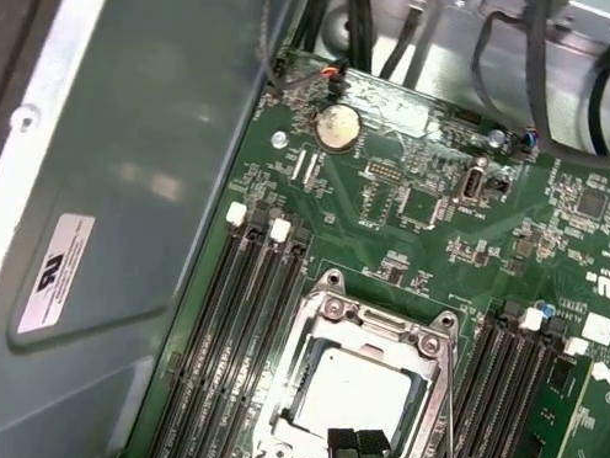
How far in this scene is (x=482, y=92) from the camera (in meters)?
0.233

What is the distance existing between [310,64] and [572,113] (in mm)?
131

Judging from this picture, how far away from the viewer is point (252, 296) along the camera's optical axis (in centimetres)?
22.4

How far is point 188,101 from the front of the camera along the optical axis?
0.164 meters

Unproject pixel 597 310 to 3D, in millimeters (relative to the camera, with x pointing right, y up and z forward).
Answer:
(135, -38, 217)

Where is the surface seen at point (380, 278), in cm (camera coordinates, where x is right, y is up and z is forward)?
(3.5, -2.3, 22.4)

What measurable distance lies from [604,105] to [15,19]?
25.0 centimetres

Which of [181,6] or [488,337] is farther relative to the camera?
[488,337]

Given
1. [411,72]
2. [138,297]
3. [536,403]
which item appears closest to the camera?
[138,297]

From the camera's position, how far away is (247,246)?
0.224m

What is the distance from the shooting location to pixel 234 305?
0.224 meters

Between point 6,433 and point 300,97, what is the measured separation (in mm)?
174

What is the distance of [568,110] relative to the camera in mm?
237

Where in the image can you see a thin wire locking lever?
[450,415]

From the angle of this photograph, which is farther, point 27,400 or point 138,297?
point 138,297

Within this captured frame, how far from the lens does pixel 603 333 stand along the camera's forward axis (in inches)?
8.51

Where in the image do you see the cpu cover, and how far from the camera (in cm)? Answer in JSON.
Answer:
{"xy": [379, 325], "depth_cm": 21.7}

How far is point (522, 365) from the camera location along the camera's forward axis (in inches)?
8.36
